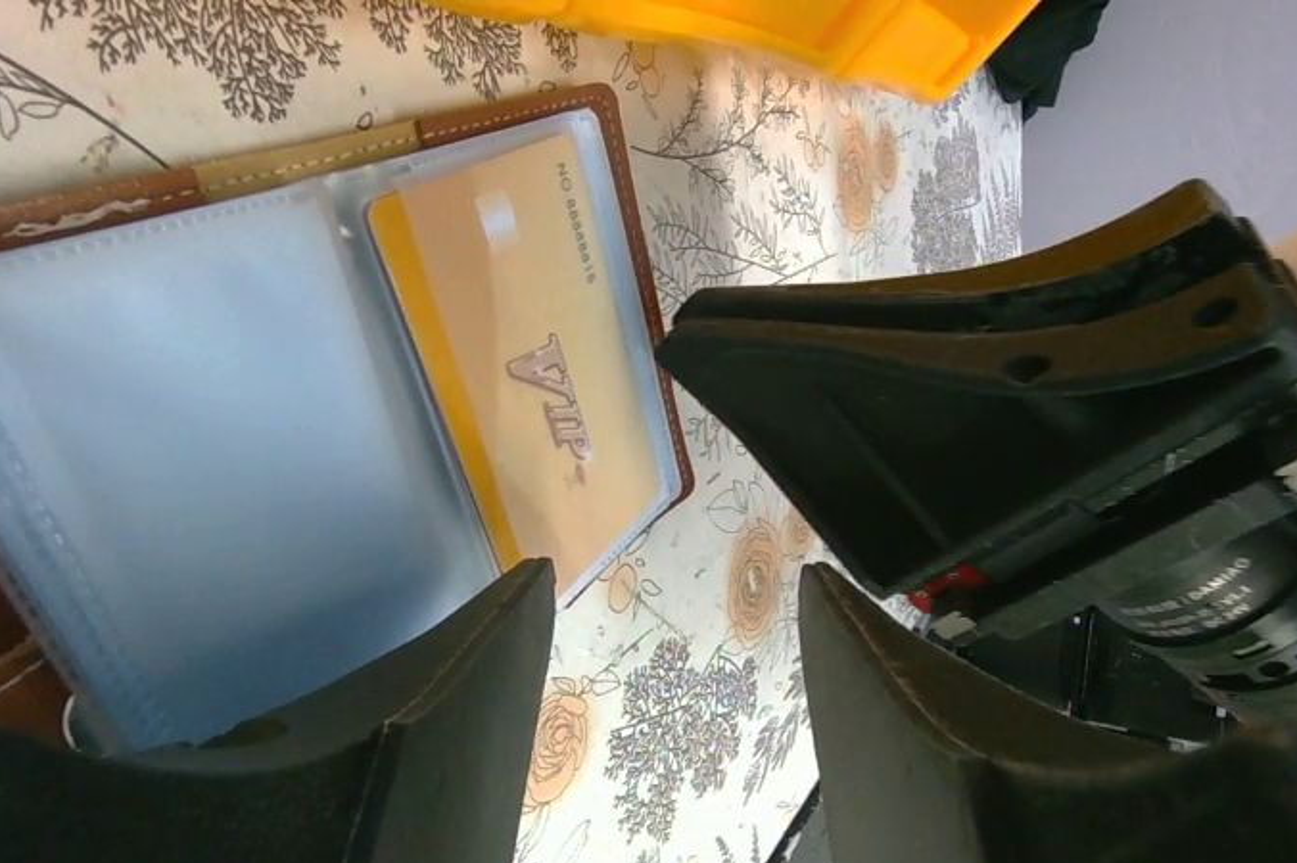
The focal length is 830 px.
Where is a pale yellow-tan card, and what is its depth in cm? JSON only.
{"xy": [490, 244], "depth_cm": 15.0}
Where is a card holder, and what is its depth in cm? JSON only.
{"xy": [173, 422], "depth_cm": 10.1}
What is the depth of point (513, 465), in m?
0.16
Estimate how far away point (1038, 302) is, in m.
0.18
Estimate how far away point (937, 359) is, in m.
0.16
